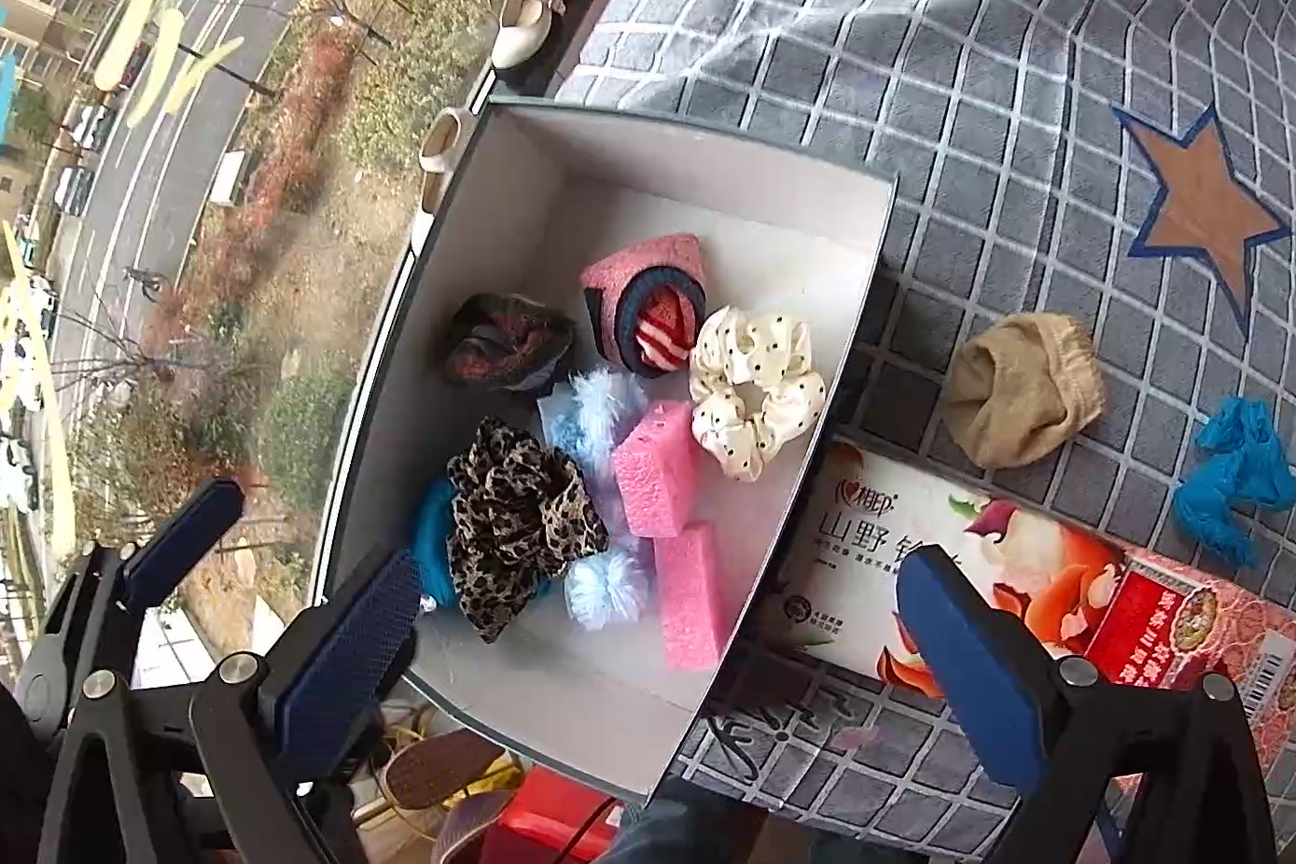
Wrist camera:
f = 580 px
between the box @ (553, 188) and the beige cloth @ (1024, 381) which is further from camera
As for the box @ (553, 188) and the beige cloth @ (1024, 381), the farther away is the box.
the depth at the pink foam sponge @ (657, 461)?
The estimated depth of the pink foam sponge @ (657, 461) from the camera is 24.9 centimeters.
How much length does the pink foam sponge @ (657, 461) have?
The longest visible dimension of the pink foam sponge @ (657, 461) is 5.8 centimeters.
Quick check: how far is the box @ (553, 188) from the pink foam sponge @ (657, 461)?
In the real scene, the box @ (553, 188) and the pink foam sponge @ (657, 461) are separated by 18.9 centimeters, point to point.
